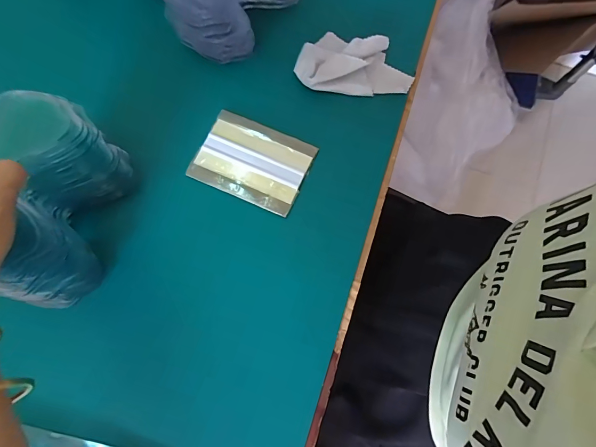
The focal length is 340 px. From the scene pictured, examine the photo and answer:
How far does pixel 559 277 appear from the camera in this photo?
0.18 meters

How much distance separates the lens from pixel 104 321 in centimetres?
28.5

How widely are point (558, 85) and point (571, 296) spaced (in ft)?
4.23

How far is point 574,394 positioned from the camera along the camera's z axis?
0.15 metres

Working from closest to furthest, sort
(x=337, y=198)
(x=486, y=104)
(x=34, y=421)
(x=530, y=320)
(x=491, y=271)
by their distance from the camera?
1. (x=530, y=320)
2. (x=491, y=271)
3. (x=34, y=421)
4. (x=337, y=198)
5. (x=486, y=104)

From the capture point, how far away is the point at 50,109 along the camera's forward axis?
0.26 metres

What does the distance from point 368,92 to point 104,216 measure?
27.8cm

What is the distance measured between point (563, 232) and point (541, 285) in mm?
32

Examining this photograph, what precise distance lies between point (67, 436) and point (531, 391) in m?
0.31

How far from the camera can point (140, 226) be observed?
0.33 metres

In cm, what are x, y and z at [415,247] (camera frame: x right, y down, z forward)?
(14.8, 3.0, 43.1)

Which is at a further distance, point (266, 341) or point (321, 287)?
point (321, 287)

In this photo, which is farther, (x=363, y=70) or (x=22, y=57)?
(x=22, y=57)

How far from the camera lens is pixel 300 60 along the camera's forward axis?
34.6cm

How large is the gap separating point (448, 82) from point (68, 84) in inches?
33.94

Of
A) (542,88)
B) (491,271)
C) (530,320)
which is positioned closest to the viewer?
(530,320)

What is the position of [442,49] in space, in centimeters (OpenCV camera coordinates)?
(37.0, -44.7, 88.1)

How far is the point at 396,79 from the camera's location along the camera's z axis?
353 mm

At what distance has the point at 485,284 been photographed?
0.769 ft

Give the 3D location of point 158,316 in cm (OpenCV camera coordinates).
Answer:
(-12.3, 8.2, 30.1)

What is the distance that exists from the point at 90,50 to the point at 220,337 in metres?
0.40

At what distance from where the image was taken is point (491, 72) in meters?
0.92

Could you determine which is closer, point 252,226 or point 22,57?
point 252,226
